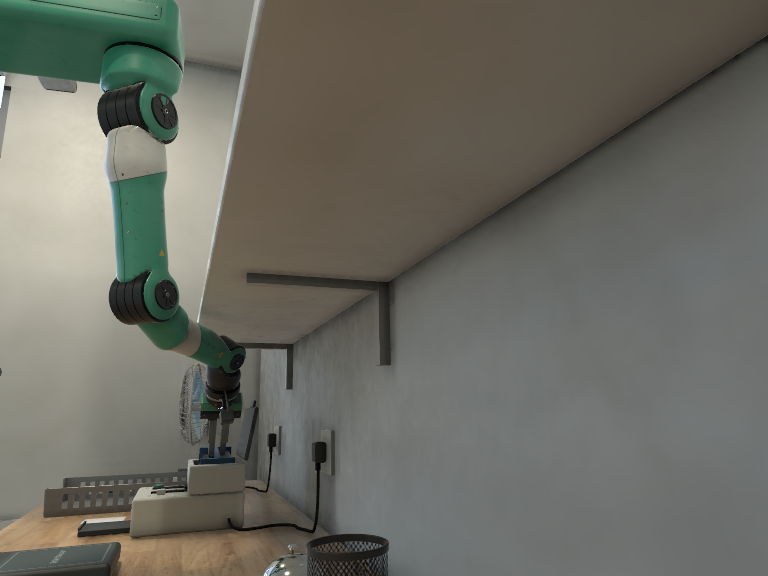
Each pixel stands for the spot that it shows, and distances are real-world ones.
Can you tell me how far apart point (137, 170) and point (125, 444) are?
1.37 metres

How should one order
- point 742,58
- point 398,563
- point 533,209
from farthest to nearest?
point 398,563 > point 533,209 > point 742,58

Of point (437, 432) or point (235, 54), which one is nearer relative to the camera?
point (437, 432)

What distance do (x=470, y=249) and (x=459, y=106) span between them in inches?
9.83

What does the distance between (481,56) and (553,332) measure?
234mm

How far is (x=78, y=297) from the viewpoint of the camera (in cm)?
193.8

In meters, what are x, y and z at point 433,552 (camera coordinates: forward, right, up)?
(0.621, 0.057, -0.305)

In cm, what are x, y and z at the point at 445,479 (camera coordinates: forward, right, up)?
(60.4, 6.9, -21.5)

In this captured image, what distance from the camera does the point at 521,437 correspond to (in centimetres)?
47.5

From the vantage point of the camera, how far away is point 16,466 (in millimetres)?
1766

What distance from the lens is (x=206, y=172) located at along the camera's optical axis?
7.221 feet

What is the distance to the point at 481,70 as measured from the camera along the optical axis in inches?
12.30

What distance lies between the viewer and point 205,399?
1101mm

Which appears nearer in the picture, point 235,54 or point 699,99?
point 699,99

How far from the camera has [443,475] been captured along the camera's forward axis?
610 mm

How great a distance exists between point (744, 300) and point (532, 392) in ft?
0.67

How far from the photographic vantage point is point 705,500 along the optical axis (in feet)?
1.01

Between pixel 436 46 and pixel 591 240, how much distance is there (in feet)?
0.65

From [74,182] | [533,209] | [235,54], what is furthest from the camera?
[235,54]

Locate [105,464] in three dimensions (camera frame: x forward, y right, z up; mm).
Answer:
(1854, -959, -608)

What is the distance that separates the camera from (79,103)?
6.847 feet

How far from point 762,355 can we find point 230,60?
2391 mm
